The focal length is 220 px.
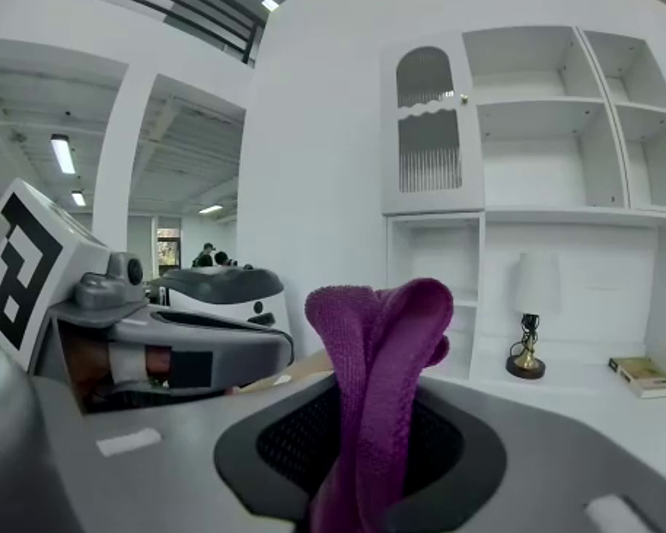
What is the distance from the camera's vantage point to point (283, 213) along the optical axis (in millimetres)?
1315

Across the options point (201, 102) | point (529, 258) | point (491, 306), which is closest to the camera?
point (529, 258)

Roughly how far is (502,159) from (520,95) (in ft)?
0.936

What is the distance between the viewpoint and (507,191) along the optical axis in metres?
0.607

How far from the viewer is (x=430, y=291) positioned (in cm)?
9.6

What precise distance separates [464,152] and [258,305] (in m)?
0.943

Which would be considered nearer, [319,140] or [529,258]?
[529,258]

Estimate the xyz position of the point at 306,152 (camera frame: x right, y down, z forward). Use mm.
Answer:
(-162, -647, 1180)

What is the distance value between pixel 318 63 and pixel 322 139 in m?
0.600

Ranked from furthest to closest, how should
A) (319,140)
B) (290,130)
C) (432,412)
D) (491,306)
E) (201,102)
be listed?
1. (201,102)
2. (290,130)
3. (319,140)
4. (491,306)
5. (432,412)

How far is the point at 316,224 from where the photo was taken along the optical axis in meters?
1.156

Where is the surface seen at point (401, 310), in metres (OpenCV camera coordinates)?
(0.031, 0.021, 0.096)

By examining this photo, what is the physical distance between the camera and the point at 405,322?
93 millimetres

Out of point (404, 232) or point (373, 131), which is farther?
point (373, 131)

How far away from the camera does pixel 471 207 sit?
48.6 centimetres

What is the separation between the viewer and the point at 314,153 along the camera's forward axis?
3.762 feet

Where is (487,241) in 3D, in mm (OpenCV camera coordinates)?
(553, -93, 670)

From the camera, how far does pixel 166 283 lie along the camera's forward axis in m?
0.869

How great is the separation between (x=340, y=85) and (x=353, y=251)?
93.5 centimetres

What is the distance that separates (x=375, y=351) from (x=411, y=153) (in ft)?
2.115

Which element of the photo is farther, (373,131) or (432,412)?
(373,131)

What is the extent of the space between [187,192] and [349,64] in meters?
4.617

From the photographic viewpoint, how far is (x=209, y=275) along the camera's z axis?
0.861m
